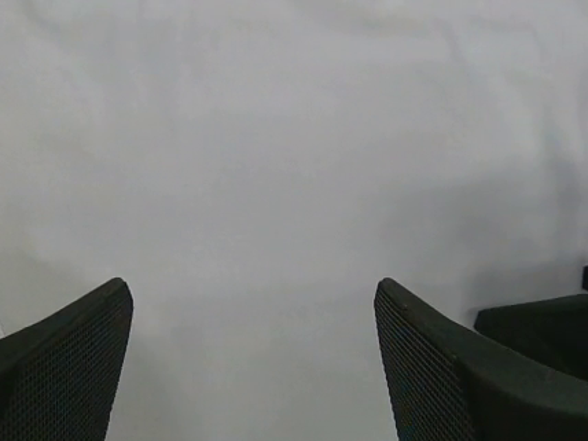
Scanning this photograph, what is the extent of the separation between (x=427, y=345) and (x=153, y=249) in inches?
7.29

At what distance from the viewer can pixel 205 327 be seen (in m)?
0.262

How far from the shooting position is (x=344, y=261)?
0.290 meters

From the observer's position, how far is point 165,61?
27.8cm

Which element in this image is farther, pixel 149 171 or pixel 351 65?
pixel 351 65

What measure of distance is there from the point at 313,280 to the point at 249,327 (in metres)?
0.042

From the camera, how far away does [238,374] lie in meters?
0.263

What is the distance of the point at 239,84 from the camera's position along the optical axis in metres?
0.288

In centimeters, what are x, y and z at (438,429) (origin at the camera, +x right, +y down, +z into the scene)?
(2.6, 3.7, 9.6)

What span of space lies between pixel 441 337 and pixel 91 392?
0.246 ft

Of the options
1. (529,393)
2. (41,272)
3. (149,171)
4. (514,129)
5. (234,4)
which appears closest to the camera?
(529,393)

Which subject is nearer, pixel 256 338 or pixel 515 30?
pixel 256 338

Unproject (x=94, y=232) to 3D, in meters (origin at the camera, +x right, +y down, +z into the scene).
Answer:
(-0.096, 0.006, 0.253)

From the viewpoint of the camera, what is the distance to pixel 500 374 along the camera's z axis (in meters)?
0.082

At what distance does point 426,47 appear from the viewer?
32.9 centimetres

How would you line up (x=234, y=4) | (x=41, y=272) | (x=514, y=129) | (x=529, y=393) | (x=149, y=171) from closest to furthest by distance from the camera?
(x=529, y=393) < (x=41, y=272) < (x=149, y=171) < (x=234, y=4) < (x=514, y=129)

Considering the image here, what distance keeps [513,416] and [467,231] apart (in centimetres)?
26.2

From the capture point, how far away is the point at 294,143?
0.958 ft

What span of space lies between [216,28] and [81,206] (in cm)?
12.0

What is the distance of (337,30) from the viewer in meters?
0.312

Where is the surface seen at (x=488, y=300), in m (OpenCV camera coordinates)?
(0.111, 0.046, 0.312)

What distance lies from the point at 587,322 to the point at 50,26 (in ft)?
0.922

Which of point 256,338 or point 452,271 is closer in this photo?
point 256,338
